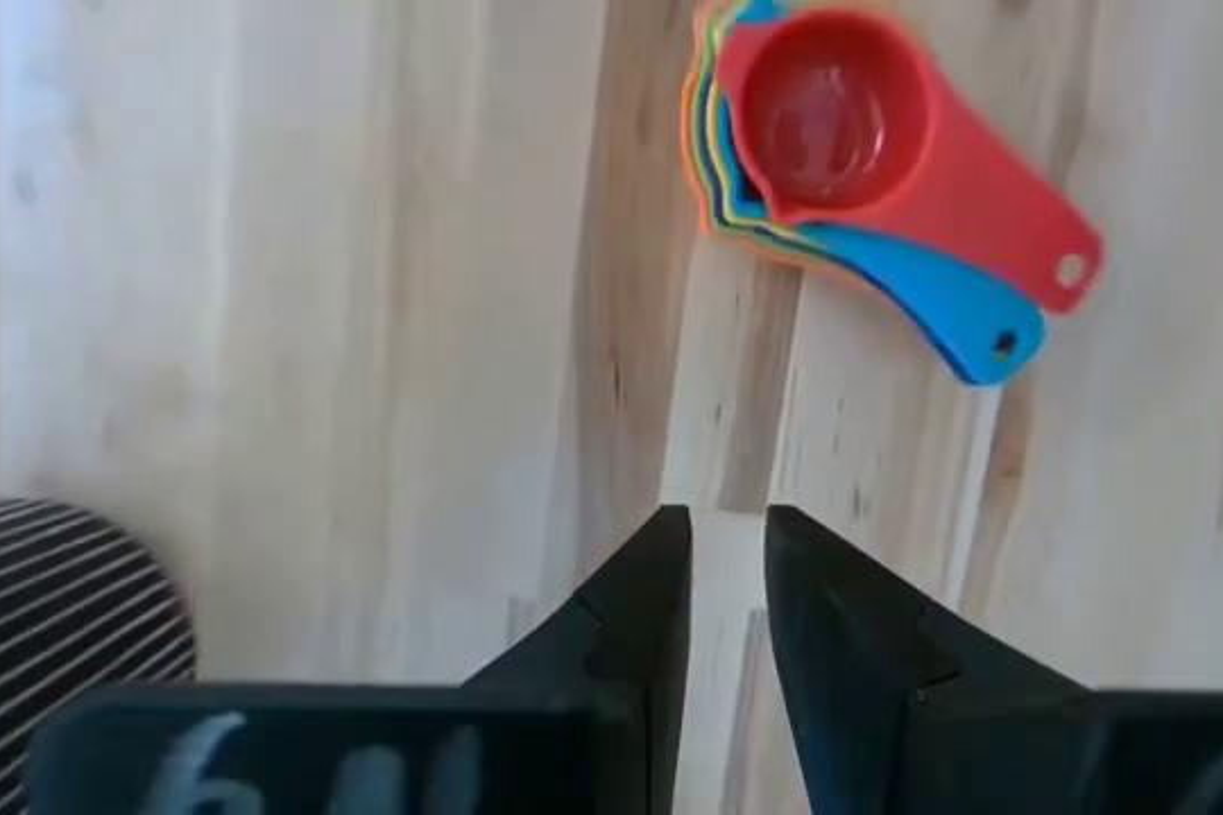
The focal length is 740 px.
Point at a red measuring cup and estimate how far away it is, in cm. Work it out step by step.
Pixel: (873, 157)
Edges: (718, 81), (1055, 193)
Apparent size = √((1055 - 718)² + (193 - 81)²) = 355 px
Actual size ≈ 11.0 cm
Depth = focal length · actual size / apparent size = 740 · 11.0 / 355 = 22.9 cm
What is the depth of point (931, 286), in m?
0.229
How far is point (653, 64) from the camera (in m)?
0.277
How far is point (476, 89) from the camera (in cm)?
27.6
